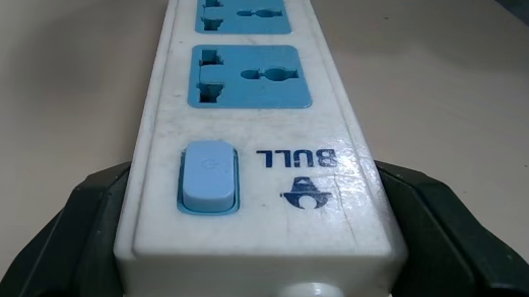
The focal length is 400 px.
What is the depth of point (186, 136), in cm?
9.4
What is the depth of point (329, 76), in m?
0.114
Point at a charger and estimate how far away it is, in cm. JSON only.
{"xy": [257, 223], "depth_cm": 7.6}
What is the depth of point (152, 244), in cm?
7.3
